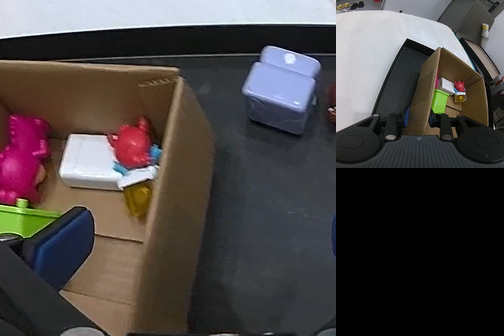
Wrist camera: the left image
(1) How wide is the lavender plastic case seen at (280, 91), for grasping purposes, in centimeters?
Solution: Around 4.5 centimeters, I'd say.
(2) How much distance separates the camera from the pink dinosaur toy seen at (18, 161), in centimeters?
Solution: About 27.6 centimeters from the camera.
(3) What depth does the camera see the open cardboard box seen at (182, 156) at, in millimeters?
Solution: Approximately 222 millimeters.
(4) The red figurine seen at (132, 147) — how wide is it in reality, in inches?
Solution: Around 1.0 inches across.
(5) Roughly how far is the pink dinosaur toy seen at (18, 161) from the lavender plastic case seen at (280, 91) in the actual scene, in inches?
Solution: 7.2 inches
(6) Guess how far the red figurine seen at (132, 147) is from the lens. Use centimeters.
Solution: It's about 26.8 centimeters away.
